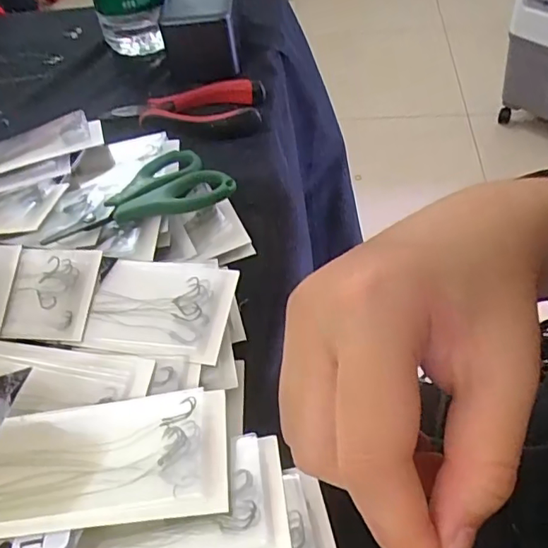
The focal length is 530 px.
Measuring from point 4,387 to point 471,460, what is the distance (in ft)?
0.509

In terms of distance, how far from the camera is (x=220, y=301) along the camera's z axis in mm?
237

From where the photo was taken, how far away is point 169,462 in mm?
188

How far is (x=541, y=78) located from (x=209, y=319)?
1.589 meters

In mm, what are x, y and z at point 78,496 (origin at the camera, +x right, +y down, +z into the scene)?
(-68, 78, 186)

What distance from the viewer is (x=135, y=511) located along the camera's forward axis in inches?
7.12

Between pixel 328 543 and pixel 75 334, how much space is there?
0.452 ft

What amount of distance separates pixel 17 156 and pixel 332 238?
383mm

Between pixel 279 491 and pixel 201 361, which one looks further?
pixel 201 361

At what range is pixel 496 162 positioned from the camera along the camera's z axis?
175.0 cm

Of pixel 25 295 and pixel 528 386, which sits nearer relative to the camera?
pixel 528 386

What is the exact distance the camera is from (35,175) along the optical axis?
12.31 inches

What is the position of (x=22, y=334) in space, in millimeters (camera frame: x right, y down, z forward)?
(-113, 27, 239)

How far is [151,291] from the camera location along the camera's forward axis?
0.244m

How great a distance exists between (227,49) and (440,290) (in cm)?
31.3

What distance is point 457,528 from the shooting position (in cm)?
14.8

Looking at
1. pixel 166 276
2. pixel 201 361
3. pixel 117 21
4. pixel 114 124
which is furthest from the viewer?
pixel 117 21

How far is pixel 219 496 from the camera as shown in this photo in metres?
0.185

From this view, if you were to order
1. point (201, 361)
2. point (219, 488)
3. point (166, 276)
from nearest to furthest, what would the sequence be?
1. point (219, 488)
2. point (201, 361)
3. point (166, 276)

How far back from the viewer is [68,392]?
22.0 centimetres

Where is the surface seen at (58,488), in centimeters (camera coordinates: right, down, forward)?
(-7.7, 7.6, 19.0)

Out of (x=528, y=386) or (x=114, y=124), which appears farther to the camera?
(x=114, y=124)
